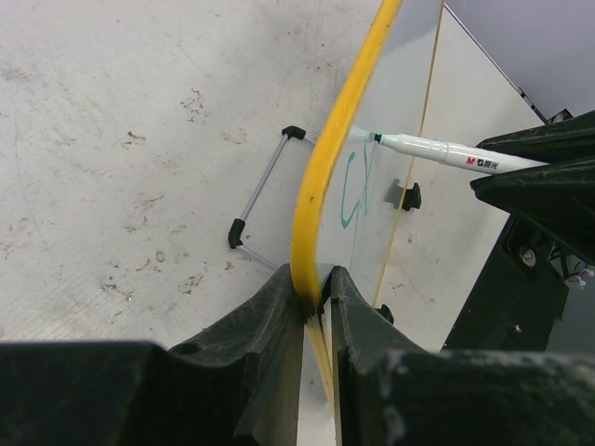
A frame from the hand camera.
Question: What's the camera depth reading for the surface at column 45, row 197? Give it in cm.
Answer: 31.0

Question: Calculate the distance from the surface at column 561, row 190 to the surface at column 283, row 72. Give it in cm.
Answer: 35.6

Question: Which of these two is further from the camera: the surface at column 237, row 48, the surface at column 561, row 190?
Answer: surface at column 237, row 48

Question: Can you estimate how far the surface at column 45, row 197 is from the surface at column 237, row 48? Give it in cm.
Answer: 24.5

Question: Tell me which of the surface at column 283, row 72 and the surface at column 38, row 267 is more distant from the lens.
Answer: surface at column 283, row 72

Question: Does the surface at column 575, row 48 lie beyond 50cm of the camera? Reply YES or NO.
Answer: YES

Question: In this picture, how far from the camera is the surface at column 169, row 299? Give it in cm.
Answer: 31.9

